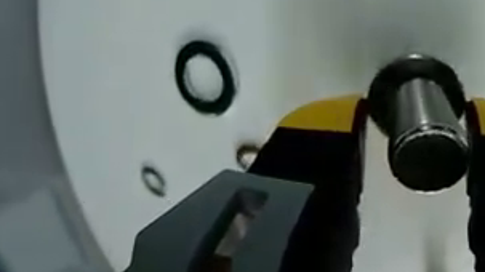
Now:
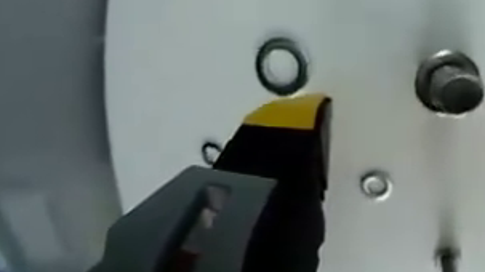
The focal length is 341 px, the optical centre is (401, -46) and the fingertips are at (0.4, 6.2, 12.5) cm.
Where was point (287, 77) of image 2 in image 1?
[210, 89]
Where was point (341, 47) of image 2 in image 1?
[279, 52]
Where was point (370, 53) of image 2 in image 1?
[312, 58]
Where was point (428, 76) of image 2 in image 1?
[391, 88]
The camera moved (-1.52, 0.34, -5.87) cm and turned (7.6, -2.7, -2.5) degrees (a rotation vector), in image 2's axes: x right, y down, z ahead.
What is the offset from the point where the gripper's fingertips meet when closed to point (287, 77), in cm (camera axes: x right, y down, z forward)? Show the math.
Match in image 1: (210, 89)
Lens distortion: too large to triangulate
Depth by eye ≈ 18.5 cm
Right of the camera ≈ -6.8 cm
Down from the camera ≈ 7.3 cm
Offset = (right, down, depth) − fingertips = (-6.8, 7.3, 18.5) − (0.4, 6.2, 12.5) = (-7.2, 1.1, 6.0) cm
Between the fingers? no
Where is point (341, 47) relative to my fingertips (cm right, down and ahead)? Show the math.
Match in image 1: (279, 52)
Lens distortion: too large to triangulate
Depth by eye ≈ 19.0 cm
Right of the camera ≈ -3.5 cm
Down from the camera ≈ 5.4 cm
Offset = (right, down, depth) − fingertips = (-3.5, 5.4, 19.0) − (0.4, 6.2, 12.5) = (-3.9, -0.8, 6.5) cm
Between the fingers? no
